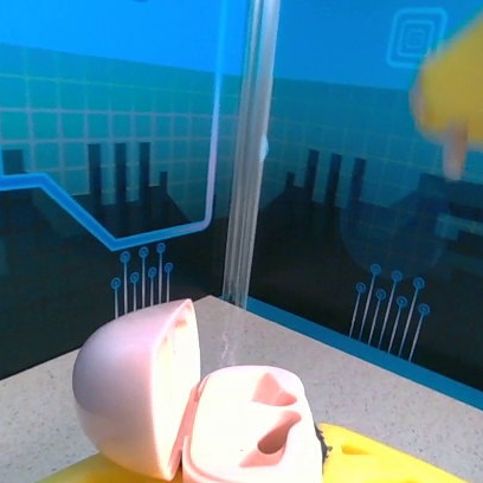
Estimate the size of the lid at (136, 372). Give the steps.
Physical size ~ 2.6 cm
Opposite edges: (136, 311), (136, 471)
Size in pixels = 471 - 311 = 160 px
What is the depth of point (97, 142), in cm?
61.5
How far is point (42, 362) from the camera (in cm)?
64.6
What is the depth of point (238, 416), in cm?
7.6
